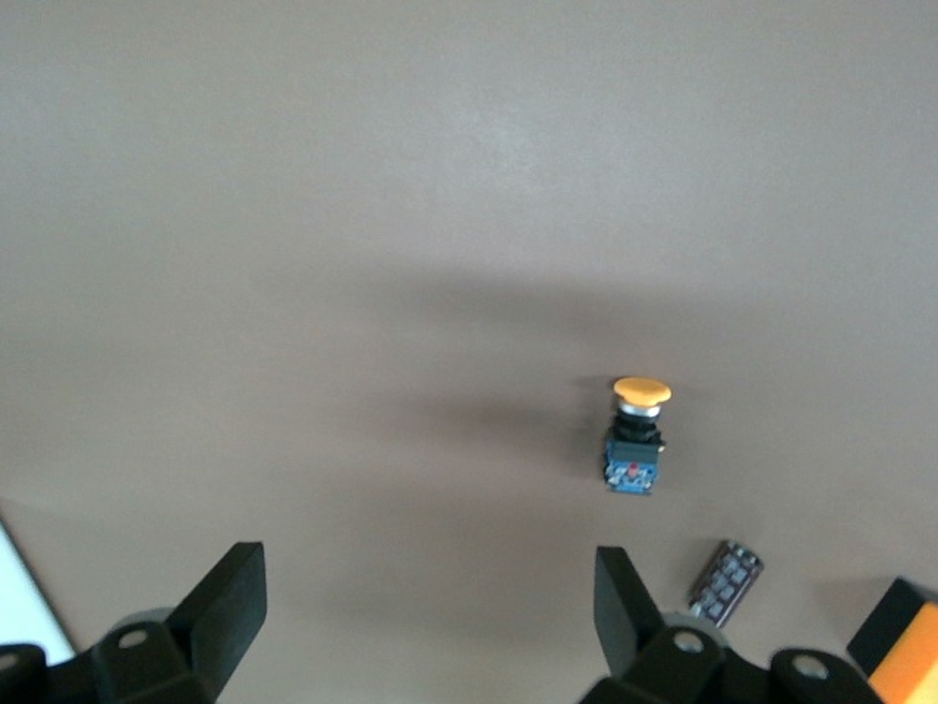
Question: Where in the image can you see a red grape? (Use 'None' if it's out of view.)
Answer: None

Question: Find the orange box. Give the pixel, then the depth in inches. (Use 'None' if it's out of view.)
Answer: 909,647, 16 in

